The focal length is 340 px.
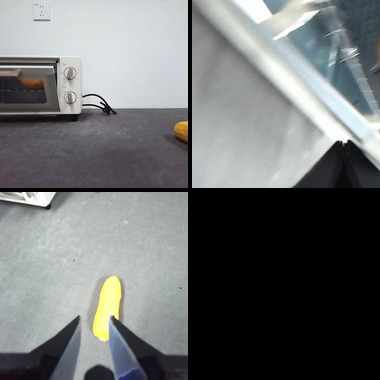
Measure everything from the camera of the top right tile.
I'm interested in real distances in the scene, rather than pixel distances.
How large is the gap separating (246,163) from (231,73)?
0.082 meters

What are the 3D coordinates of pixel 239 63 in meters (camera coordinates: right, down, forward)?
(-0.040, -0.027, 0.310)

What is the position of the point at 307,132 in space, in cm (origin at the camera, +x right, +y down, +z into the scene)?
(2.8, 4.9, 44.2)

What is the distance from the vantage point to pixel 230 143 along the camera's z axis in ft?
0.984

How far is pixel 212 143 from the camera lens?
0.279 m

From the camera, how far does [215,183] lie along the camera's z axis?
0.923 feet

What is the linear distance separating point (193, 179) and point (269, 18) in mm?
126

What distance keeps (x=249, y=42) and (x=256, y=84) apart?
0.086 m

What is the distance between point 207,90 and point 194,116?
0.023 metres

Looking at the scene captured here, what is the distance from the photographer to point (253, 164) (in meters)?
0.329

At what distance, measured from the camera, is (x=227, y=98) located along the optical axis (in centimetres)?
29.6

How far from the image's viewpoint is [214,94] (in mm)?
281

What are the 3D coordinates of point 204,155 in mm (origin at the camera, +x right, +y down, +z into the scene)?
(-59, 45, 271)

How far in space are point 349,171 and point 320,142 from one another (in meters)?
0.378

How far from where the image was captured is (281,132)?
1.242 feet

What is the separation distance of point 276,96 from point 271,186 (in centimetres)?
9.2

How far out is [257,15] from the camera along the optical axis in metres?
0.226

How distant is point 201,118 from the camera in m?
0.269
